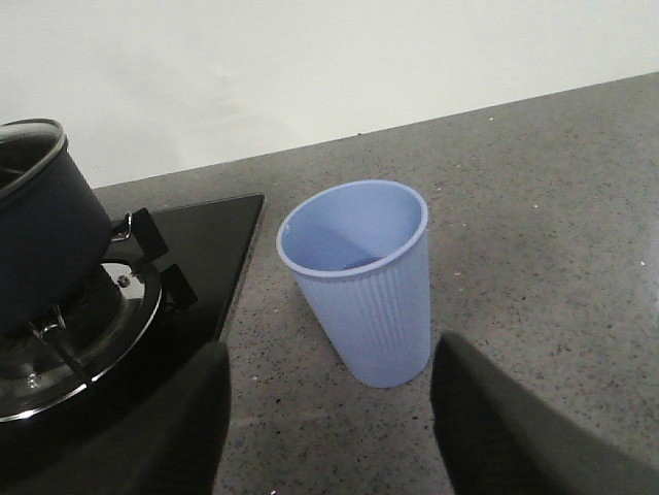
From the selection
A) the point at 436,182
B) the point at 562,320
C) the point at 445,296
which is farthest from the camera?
the point at 436,182

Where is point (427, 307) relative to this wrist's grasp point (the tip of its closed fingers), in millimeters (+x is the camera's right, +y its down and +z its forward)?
(53, 8, 169)

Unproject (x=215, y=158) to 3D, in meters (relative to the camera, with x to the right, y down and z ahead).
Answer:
(-0.145, -0.097, 0.623)

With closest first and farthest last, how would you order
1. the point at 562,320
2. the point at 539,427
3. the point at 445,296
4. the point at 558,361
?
the point at 539,427
the point at 558,361
the point at 562,320
the point at 445,296

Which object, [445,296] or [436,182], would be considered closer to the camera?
[445,296]

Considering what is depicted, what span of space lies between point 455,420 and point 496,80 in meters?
0.511

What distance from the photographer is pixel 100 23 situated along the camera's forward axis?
529 mm

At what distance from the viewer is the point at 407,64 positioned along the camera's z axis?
1.764 ft

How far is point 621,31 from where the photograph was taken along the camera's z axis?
1.658 feet

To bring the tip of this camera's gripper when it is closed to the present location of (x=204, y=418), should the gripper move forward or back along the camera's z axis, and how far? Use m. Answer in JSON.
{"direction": "back", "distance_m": 0.025}

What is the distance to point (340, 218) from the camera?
30.6 cm

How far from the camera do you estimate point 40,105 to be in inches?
23.26

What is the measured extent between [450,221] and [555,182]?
96mm

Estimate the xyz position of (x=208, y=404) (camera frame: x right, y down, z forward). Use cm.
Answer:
(-2.3, 3.1, 9.5)

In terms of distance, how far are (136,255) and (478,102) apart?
39.0 centimetres

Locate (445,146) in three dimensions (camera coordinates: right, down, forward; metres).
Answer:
(0.115, -0.092, 0.518)

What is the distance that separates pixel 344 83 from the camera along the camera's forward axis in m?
0.554

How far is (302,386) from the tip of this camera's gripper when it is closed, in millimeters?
217

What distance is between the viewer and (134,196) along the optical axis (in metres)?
0.610

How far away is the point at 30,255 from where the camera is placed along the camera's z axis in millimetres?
325

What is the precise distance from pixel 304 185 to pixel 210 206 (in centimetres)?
10.1

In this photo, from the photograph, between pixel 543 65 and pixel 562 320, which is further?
pixel 543 65

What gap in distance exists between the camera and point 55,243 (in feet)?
1.105

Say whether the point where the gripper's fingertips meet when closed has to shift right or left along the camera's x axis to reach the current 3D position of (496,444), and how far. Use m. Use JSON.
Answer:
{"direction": "right", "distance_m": 0.025}

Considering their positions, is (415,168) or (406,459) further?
(415,168)

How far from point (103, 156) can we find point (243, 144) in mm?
178

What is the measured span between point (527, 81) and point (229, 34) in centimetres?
32.0
